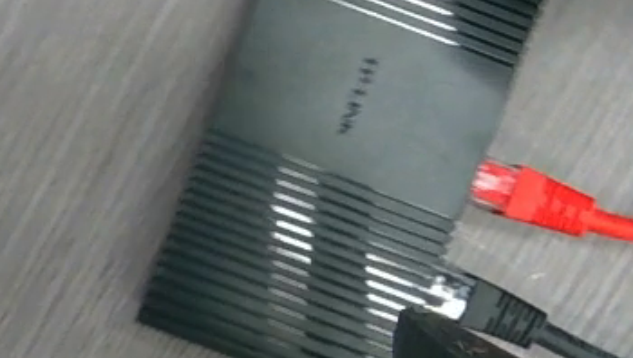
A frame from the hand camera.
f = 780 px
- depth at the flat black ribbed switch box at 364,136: 8 inches
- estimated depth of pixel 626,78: 9 inches
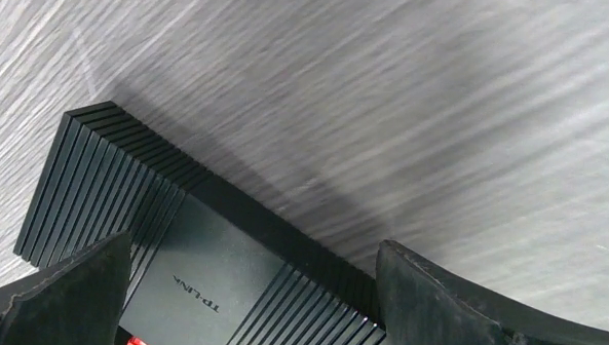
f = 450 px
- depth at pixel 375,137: 6 inches
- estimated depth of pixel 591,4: 5 inches
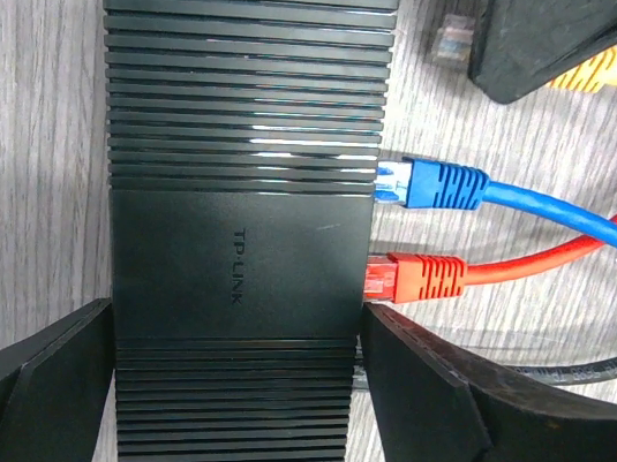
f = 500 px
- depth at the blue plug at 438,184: 5 inches
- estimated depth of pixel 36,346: 4 inches
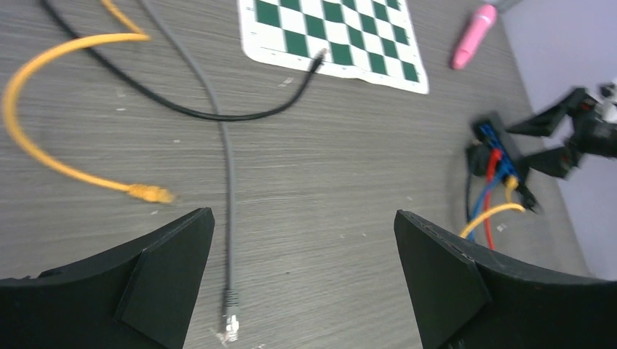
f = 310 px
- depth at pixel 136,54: 12 inches
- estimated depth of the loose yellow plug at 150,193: 11 inches
